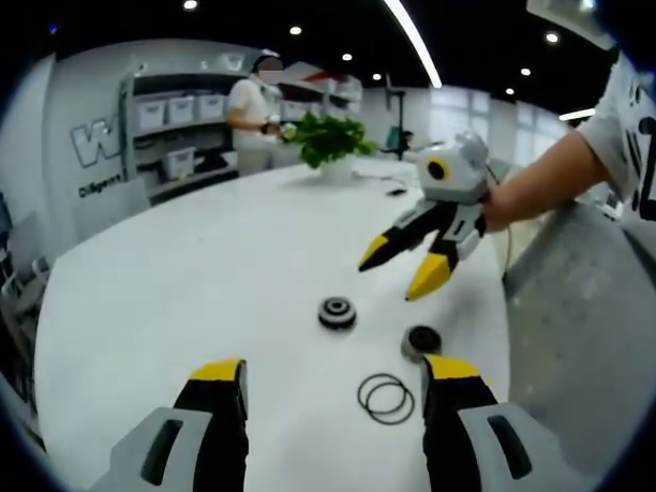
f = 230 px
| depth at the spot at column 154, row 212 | 27.9 in |
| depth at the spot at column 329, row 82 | 121.3 in |
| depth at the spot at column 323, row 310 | 9.6 in |
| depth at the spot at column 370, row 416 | 5.8 in |
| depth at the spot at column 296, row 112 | 112.0 in |
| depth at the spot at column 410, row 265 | 14.1 in |
